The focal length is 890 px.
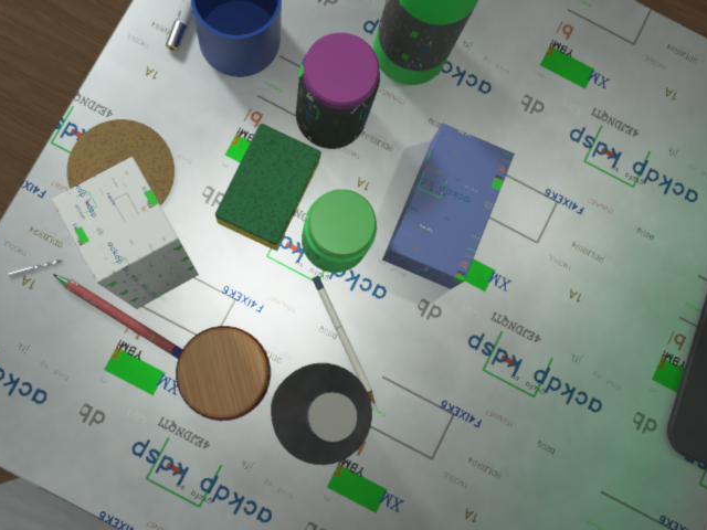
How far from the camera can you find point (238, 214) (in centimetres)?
83.6

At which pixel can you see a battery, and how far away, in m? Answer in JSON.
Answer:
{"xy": [179, 25], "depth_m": 0.882}

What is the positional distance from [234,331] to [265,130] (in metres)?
0.206

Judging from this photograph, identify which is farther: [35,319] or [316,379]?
[35,319]

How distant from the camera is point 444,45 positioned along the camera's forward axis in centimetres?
81.7

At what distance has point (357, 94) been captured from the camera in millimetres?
763

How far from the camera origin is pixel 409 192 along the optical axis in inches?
35.19

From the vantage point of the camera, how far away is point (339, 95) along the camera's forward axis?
29.96 inches

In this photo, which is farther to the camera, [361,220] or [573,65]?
[573,65]

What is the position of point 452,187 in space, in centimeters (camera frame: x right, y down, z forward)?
(9.2, -7.2, 83.5)

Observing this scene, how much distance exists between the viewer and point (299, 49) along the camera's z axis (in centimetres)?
90.5

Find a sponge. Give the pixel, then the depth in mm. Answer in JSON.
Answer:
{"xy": [267, 187], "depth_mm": 842}

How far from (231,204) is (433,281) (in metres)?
0.210

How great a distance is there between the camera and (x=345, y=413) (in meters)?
0.558

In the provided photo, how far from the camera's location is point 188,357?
0.754 m

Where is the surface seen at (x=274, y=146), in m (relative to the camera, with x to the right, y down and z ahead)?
(-0.075, -0.113, 0.848)

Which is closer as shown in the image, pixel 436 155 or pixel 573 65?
pixel 436 155

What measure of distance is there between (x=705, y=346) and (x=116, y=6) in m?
1.354

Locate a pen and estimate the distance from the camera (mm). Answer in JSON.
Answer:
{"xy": [119, 316], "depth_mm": 839}

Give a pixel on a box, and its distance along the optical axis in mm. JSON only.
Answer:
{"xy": [125, 235], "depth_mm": 658}

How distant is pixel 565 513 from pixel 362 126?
1.376ft
